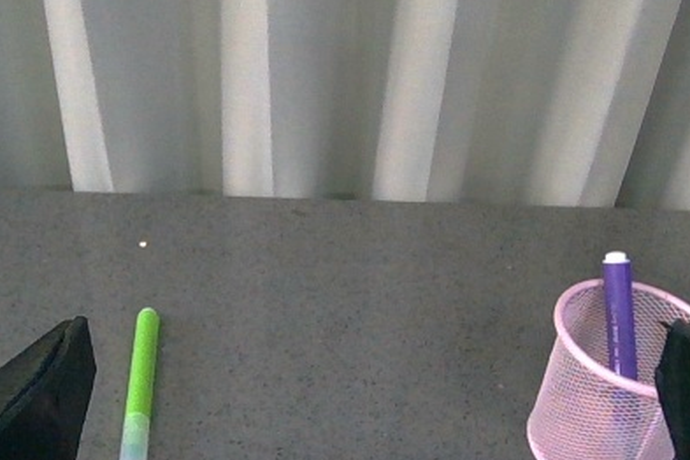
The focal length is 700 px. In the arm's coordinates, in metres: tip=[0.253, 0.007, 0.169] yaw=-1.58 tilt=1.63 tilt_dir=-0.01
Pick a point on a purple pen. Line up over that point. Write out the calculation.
Purple pen: at (615, 265)
Where the gripper would land: below the picture
Offset right in the picture ≈ 0.172 m
Offset up in the picture ≈ 0.257 m
Picture right, in the arm's axes = (cos(yaw), sin(yaw)) = (cos(-1.58), sin(-1.58)) = (-0.009, -1.000)
Picture up, in the arm's axes = (-sin(yaw), cos(yaw)) = (1.000, -0.009)
Move = offset right * picture right + offset up * picture up = 0.172 * (-0.009, -1.000) + 0.257 * (1.000, -0.009) = (0.255, -0.174) m
Goal = tip + move = (0.253, 0.007) + (0.255, -0.174) = (0.508, -0.167) m
Distance to move = sqrt(0.255^2 + (-0.174)^2) = 0.309 m
Already lined up (within 0.02 m)? 0.309 >= 0.02, so no
